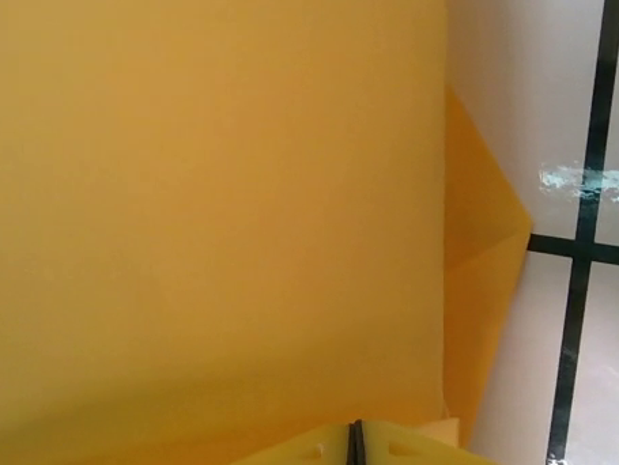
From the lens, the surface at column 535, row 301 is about 0.120 m away.
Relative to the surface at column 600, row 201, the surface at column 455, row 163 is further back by 0.022 m.
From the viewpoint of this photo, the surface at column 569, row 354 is 0.115 m away.
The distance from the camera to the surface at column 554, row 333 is 0.117 m.
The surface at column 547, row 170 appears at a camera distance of 0.115 m.
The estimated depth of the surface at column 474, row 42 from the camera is 0.124 m.
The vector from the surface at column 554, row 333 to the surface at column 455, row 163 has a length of 0.046 m.
